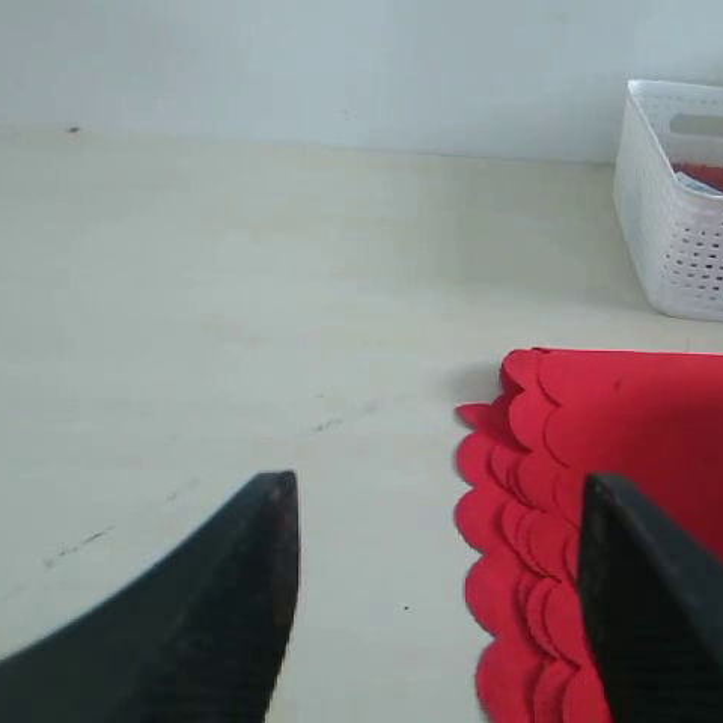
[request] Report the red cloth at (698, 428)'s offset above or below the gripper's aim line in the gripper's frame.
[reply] 11.3 cm down
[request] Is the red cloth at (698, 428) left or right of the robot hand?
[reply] right
